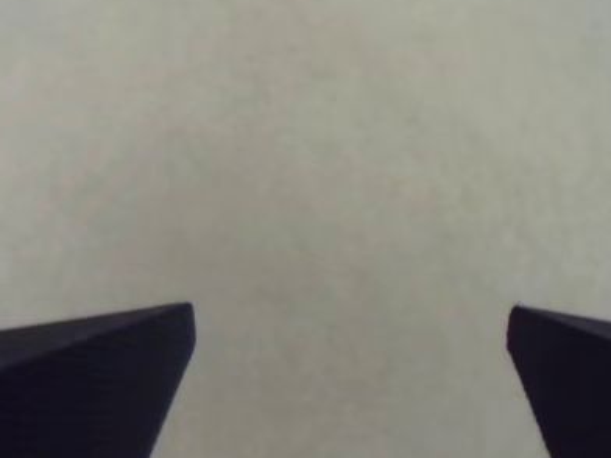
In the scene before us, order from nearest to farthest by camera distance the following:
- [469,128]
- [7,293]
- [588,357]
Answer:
1. [588,357]
2. [7,293]
3. [469,128]

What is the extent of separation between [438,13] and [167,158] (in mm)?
166

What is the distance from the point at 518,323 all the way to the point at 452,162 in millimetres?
165

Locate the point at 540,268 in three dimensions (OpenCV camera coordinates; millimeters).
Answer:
(120, 22, 258)

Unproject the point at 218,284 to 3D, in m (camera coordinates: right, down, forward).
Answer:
(-0.036, 0.023, 0.222)

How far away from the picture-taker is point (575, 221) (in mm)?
268

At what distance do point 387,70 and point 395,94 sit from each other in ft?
0.043

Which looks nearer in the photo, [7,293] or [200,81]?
[7,293]

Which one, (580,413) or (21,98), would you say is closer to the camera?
(580,413)

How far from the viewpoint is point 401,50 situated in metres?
0.262

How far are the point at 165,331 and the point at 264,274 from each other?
12.9 centimetres

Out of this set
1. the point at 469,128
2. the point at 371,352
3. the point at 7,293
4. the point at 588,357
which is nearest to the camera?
the point at 588,357

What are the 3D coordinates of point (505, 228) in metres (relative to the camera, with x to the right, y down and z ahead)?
(0.100, 0.001, 0.257)

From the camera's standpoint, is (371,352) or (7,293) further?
(371,352)

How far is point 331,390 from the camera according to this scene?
224 millimetres

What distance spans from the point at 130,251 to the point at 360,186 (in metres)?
0.106

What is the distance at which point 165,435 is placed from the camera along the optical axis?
20.6cm

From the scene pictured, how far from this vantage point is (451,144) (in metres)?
0.258

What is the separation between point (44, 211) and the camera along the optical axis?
0.689ft

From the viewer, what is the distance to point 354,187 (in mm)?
243

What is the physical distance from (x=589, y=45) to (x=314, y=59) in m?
0.189

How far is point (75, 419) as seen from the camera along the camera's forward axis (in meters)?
0.069

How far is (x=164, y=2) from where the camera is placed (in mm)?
238
